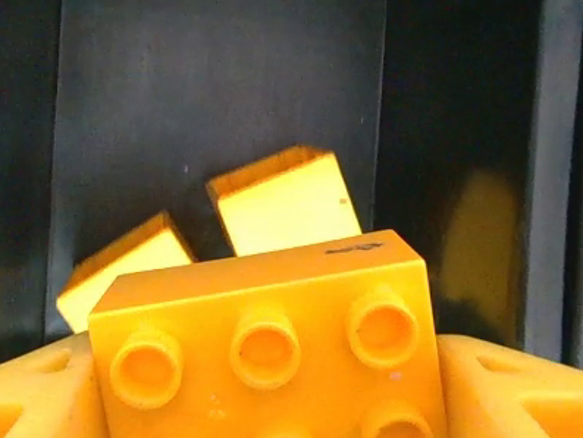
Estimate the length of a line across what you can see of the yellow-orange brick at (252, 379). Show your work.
Physical span ≈ 4.7 cm
Edges: (103, 405), (436, 347)
Span in pixels = √((436 - 103)² + (405 - 347)²) = 338 px
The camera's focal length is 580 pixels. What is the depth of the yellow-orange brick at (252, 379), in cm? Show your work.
Depth = focal length × physical span / span in pixels = 580 × 4.7 / 338 = 8.1 cm
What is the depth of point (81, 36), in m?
0.17
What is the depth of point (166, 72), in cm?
17.0
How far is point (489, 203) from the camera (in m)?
0.12
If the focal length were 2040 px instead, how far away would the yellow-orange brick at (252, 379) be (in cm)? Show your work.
Depth = focal length × physical span / span in pixels = 2040 × 4.7 / 338 = 28.4 cm
